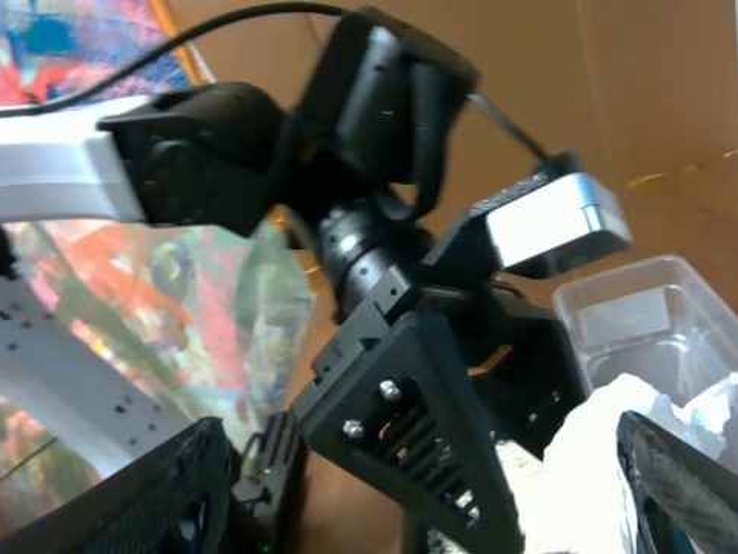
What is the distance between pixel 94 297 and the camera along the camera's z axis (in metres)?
1.110

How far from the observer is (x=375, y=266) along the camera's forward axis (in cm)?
22.1

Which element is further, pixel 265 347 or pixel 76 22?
pixel 265 347

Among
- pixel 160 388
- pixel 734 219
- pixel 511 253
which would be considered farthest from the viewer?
pixel 160 388

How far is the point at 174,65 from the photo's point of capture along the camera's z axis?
0.829 meters

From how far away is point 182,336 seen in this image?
114.0 cm

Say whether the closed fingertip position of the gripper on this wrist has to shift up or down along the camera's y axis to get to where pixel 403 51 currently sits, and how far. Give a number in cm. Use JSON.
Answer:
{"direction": "up", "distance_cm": 12.7}

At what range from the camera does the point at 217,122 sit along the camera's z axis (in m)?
0.226

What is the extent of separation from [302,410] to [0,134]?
20.4 centimetres

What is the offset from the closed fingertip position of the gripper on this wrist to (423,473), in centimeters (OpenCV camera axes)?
(1.1, 3.1, 7.1)

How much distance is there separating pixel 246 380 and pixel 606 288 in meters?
0.892

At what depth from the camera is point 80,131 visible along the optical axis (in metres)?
0.236

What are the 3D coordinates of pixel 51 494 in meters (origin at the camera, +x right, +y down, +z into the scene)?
(-0.839, 0.578, 1.391)

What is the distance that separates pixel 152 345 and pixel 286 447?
0.662 m

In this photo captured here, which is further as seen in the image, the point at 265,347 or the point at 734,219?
the point at 265,347

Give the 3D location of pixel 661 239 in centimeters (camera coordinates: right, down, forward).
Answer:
(41.9, -5.4, 67.9)

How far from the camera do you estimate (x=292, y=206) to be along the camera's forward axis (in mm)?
257

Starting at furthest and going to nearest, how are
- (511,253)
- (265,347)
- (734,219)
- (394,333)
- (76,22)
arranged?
(265,347), (76,22), (734,219), (511,253), (394,333)

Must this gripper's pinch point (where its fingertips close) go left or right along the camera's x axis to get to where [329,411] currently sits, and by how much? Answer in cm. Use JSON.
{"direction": "left", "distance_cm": 2.1}

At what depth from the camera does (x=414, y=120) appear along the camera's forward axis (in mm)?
217

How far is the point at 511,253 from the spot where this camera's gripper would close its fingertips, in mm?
115

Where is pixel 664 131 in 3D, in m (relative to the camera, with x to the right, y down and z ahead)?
(0.491, -0.241, 0.783)

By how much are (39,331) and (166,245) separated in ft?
2.267

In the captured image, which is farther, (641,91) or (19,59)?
(19,59)

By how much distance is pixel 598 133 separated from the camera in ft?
2.617

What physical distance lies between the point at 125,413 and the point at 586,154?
76.1 cm

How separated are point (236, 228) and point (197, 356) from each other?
3.260 feet
